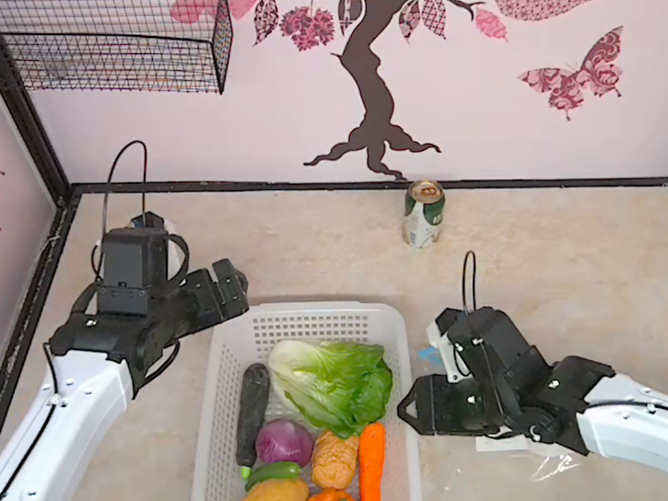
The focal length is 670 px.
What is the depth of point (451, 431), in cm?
75.0
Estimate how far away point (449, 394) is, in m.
0.761
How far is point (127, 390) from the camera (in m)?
0.577
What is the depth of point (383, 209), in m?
1.219
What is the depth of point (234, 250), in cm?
115.2
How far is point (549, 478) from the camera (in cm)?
88.2
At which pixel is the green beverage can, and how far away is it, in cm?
(423, 213), 106.8 cm
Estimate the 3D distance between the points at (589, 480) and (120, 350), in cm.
63.7
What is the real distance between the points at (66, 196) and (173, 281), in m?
0.645
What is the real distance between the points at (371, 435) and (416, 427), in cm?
13.4
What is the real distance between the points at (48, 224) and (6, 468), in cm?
87.1
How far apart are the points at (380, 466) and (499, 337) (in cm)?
31.4
